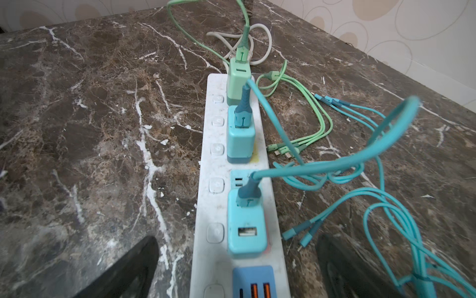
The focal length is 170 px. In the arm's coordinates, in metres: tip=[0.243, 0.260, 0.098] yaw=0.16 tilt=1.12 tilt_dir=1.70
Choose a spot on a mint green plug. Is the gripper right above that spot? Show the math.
Mint green plug: at (238, 79)
Spot straight below the gripper: (234, 252)
Error right in the picture ≈ 0.000 m
Error up in the picture ≈ 0.163 m
Picture right, in the arm's axes = (cos(yaw), sin(yaw)) = (cos(0.16), sin(0.16)) = (0.987, 0.159)
Picture up, in the arm's axes = (-sin(yaw), cos(yaw)) = (-0.159, 0.987)
Move = error right · picture right + error up · picture up = 0.000 · (0.987, 0.159) + 0.163 · (-0.159, 0.987) = (-0.026, 0.161) m
Target = tip + move = (0.243, 0.260) + (-0.026, 0.161) = (0.217, 0.421) m
Distance to move = √((-0.026)² + 0.161²) = 0.163 m
Lined up (within 0.02 m)? 0.163 ≥ 0.02, so no
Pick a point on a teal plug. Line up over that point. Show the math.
Teal plug: at (240, 139)
Spot straight below the gripper: (234, 252)
Error right in the picture ≈ 0.004 m
Error up in the picture ≈ 0.087 m
Picture right, in the arm's axes = (cos(yaw), sin(yaw)) = (cos(0.16), sin(0.16)) = (0.987, 0.159)
Picture up, in the arm's axes = (-sin(yaw), cos(yaw)) = (-0.159, 0.987)
Move = error right · picture right + error up · picture up = 0.004 · (0.987, 0.159) + 0.087 · (-0.159, 0.987) = (-0.010, 0.087) m
Target = tip + move = (0.243, 0.260) + (-0.010, 0.087) = (0.233, 0.347) m
Distance to move = √((-0.010)² + 0.087²) = 0.088 m
Lined up to begin with (within 0.02 m)? 0.088 ≥ 0.02, so no
